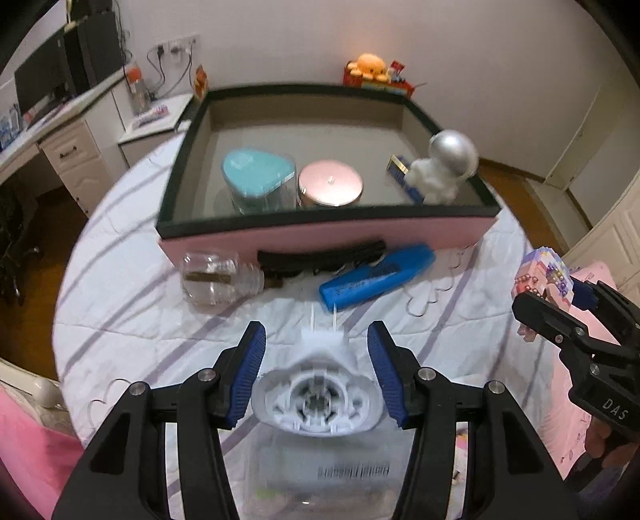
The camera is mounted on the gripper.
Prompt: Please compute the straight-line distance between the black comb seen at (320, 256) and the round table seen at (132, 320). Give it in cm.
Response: 15.3

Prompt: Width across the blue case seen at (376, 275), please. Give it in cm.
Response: 2.3

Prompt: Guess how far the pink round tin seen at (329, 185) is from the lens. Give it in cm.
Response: 15.8

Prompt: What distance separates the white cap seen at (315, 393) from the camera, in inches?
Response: 4.1

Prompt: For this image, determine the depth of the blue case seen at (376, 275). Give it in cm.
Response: 17.8

